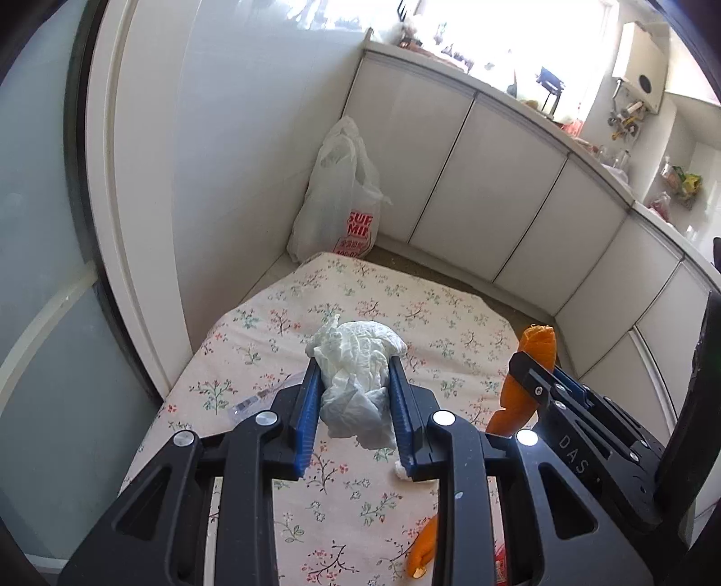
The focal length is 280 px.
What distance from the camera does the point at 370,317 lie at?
45.5cm

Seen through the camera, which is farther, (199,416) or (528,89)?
(528,89)

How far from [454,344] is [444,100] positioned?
776 millimetres

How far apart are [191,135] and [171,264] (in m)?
0.211

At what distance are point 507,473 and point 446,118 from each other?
976 mm

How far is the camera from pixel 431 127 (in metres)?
0.777

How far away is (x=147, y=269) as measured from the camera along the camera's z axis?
17.7 cm

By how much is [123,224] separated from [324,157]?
0.724 m

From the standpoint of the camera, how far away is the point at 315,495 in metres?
0.232

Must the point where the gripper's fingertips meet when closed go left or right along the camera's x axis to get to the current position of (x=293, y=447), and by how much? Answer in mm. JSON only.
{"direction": "left", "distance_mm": 17}

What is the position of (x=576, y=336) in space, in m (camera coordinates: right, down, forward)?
(0.932, 0.163, 0.892)

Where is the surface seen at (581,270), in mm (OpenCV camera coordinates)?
(989, -120, 910)

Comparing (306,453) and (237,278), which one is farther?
(237,278)

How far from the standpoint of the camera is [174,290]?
23.3 cm

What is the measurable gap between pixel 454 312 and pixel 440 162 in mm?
591

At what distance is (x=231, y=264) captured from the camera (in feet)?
1.928

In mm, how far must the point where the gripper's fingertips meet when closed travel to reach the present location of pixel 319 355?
24

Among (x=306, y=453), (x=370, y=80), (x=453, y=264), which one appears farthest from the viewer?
(x=453, y=264)

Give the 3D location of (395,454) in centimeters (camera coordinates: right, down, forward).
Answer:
(4.9, 18.7, 29.3)

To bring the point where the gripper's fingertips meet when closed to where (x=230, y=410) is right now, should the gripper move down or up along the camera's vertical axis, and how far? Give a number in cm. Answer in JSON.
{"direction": "down", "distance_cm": 9.2}

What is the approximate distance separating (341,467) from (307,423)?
0.239 metres

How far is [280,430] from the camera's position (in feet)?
0.238

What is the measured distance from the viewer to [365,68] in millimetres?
690

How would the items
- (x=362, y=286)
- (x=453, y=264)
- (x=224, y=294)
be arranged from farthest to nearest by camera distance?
1. (x=453, y=264)
2. (x=224, y=294)
3. (x=362, y=286)

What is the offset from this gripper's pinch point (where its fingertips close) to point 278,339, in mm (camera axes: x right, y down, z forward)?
(-104, 21, 235)

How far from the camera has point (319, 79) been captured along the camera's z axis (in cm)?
53.2

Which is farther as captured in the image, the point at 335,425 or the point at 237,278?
the point at 237,278
